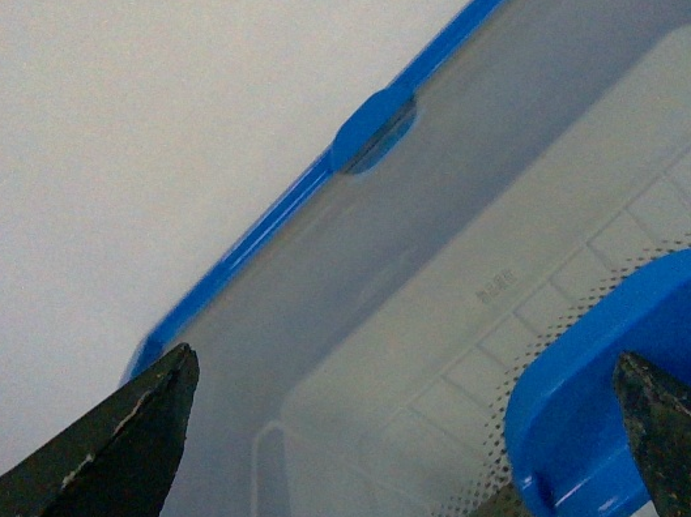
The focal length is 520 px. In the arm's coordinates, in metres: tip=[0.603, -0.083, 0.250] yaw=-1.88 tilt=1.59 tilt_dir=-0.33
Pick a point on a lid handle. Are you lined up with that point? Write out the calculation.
Lid handle: pixel (580, 377)
Going straight down, the gripper lands at: (490, 437)
Gap right in the image ≈ 0.023 m
Gap up in the image ≈ -0.004 m
Image right, in the arm's axes = (cos(yaw), sin(yaw)) = (cos(-1.88), sin(-1.88)) = (-0.304, -0.953)
Image up, in the arm's axes = (-sin(yaw), cos(yaw)) = (0.953, -0.304)
Move = gap right × image right + gap up × image up = 0.023 × (-0.304, -0.953) + (-0.004) × (0.953, -0.304) = (-0.011, -0.021) m
New position = tip + move = (0.603, -0.083) + (-0.011, -0.021) = (0.592, -0.104) m
Length of the move = √((-0.011)² + (-0.021)²) = 0.024 m
Lined up (within 0.02 m)? 0.024 ≥ 0.02, so no
